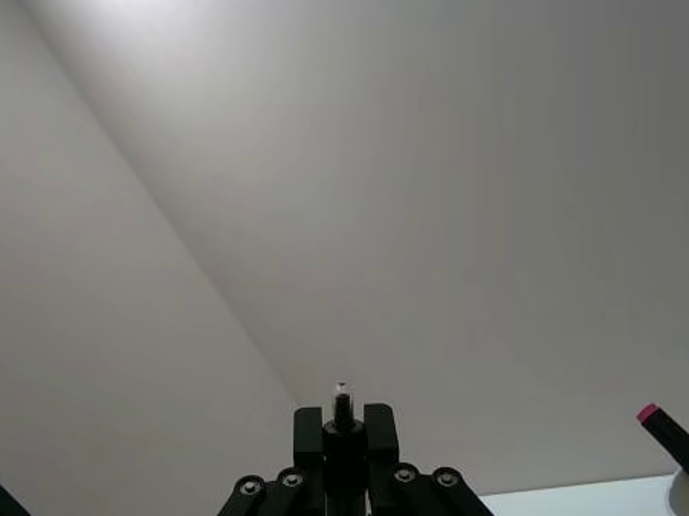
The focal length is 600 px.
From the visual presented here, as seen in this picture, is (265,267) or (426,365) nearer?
(426,365)

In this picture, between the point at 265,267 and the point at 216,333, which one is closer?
the point at 265,267

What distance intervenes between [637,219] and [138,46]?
710 mm

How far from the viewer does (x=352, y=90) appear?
63.2 cm

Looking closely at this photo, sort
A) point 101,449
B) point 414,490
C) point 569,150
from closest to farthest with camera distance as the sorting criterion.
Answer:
point 414,490 < point 569,150 < point 101,449

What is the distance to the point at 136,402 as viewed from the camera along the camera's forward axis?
0.867 metres

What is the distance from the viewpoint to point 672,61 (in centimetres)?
41.3

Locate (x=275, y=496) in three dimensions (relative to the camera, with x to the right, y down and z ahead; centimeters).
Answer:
(-1.7, 5.7, 14.5)

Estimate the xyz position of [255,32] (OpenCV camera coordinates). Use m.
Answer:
(-0.102, -0.260, 0.684)

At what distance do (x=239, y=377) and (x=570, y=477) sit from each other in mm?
524

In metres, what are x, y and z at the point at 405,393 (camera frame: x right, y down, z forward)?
(0.081, 0.180, 0.808)

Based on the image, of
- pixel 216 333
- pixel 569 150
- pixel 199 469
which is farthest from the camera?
pixel 216 333

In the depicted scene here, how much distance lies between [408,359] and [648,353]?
304 mm

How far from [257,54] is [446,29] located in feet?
0.855

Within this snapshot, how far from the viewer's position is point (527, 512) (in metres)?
0.683

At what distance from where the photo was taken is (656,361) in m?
0.531

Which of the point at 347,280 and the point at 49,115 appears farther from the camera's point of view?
the point at 49,115

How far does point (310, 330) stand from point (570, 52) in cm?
56.1

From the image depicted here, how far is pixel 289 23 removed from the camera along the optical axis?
2.115 ft

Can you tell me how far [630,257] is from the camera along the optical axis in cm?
50.4

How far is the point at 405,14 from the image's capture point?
1.796ft

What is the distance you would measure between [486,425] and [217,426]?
0.422 meters

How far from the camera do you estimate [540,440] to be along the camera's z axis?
2.241 ft
